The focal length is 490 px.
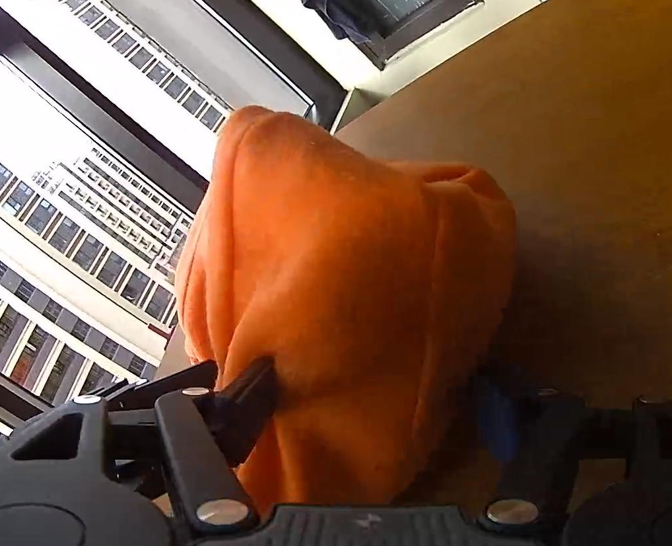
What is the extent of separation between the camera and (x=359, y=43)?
1610mm

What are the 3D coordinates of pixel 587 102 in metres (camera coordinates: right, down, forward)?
(0.124, -0.085, 0.212)

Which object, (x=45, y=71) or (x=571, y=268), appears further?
(x=45, y=71)

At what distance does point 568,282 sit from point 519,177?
74 mm

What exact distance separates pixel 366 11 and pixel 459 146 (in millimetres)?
1480

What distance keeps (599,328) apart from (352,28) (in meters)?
1.59

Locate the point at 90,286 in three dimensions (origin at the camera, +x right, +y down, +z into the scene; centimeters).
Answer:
(-60.0, 3.6, 110.3)

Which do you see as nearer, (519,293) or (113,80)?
(519,293)

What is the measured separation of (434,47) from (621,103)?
1.54 m

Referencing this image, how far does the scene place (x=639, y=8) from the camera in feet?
0.72

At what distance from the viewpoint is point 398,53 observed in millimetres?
1611

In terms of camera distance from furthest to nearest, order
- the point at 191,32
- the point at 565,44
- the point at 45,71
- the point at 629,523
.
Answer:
the point at 191,32
the point at 45,71
the point at 565,44
the point at 629,523

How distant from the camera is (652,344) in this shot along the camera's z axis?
125mm

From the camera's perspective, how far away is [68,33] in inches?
45.76

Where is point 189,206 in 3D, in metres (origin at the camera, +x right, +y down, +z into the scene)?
(-0.391, -0.174, 1.266)

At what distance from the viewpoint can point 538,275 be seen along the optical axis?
17.8cm

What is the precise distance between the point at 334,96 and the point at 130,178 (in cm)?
90.8

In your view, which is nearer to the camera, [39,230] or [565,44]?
[565,44]

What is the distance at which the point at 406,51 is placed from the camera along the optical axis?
1.59 metres

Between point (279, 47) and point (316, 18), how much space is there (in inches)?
7.22

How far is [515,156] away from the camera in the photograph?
0.763ft

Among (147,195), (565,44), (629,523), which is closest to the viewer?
(629,523)

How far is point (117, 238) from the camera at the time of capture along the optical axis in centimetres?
117.1
